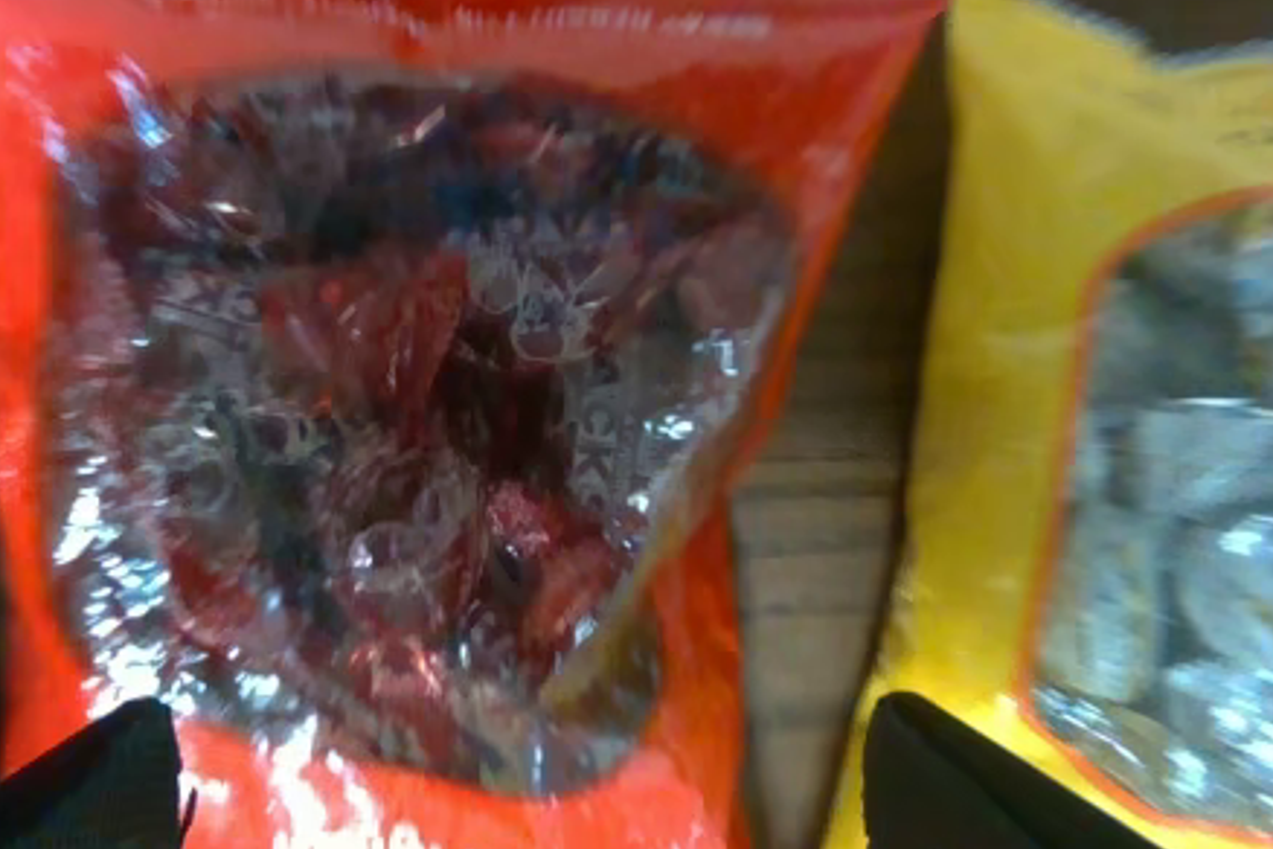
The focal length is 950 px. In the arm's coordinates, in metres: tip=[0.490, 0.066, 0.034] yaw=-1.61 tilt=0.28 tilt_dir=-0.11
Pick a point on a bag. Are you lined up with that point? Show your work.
Bag: at (1172, 614)
Going straight down, the gripper lands at: (505, 722)
Offset right in the image ≈ 0.078 m
Offset up in the image ≈ 0.011 m
Image right, in the arm's axes = (cos(yaw), sin(yaw)) = (cos(-1.61), sin(-1.61)) = (-0.039, -0.999)
Image up, in the arm's axes = (-sin(yaw), cos(yaw)) = (0.999, -0.039)
Move = offset right · image right + offset up · image up = 0.078 · (-0.039, -0.999) + 0.011 · (0.999, -0.039) = (0.008, -0.078) m
Target = tip + move = (0.490, 0.066) + (0.008, -0.078) = (0.498, -0.012) m
Distance to move = √(0.008² + (-0.078)²) = 0.078 m
Lined up (within 0.02 m)? 0.078 ≥ 0.02, so no
